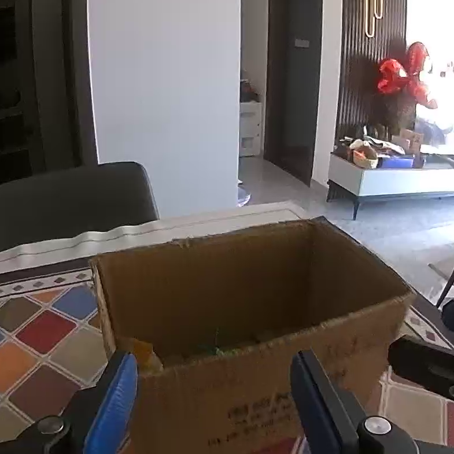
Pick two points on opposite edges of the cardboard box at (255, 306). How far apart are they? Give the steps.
Physical size ≈ 19.7 cm
Opposite edges: (234, 231), (292, 436)
Size in pixels = √((292 - 234)² + (436 - 231)²) = 213 px
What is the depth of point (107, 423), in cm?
8.4
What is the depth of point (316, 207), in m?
2.557
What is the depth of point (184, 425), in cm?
22.2
